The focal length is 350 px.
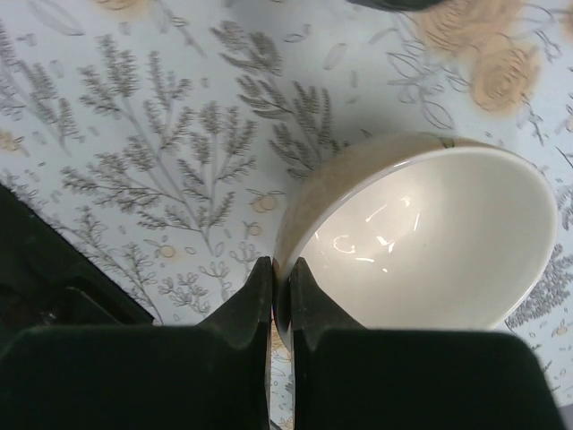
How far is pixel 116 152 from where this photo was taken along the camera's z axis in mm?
175

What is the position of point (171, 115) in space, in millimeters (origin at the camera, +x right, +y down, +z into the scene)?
(-55, -49, 166)

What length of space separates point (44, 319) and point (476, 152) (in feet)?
0.898

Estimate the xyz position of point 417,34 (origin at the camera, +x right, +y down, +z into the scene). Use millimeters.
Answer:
(56, -79, 149)

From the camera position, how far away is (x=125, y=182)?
7.25 inches

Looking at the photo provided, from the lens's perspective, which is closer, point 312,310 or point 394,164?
point 312,310

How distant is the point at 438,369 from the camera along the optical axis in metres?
0.031

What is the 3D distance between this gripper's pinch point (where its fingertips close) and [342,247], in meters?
0.043

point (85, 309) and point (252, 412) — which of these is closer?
point (252, 412)

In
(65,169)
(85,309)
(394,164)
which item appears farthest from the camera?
(85,309)

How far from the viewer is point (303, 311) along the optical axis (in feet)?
0.284

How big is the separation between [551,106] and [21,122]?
0.835ft

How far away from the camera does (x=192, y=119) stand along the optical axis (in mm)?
167

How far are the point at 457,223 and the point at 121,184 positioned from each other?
0.566 ft

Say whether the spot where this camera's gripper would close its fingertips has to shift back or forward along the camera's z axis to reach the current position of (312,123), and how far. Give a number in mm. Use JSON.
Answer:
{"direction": "forward", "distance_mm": 20}

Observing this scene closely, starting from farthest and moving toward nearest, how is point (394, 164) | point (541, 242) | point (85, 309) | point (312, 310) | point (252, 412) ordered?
point (85, 309)
point (541, 242)
point (394, 164)
point (312, 310)
point (252, 412)

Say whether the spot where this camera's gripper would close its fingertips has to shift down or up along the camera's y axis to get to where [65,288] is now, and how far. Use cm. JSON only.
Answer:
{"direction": "down", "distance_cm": 2.6}

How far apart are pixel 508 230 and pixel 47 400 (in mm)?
174

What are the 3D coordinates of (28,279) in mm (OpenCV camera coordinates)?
(-165, 39, 221)

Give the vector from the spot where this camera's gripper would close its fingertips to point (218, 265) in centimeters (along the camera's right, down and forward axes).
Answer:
(-4.1, 1.0, 6.8)

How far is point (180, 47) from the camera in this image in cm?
14.9

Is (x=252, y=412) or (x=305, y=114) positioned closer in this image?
(x=252, y=412)

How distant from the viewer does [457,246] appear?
173 mm

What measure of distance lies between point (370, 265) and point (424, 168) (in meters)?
0.057

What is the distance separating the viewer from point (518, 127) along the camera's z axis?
173 mm

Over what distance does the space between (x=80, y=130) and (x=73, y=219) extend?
0.055 meters

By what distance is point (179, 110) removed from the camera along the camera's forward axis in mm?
165
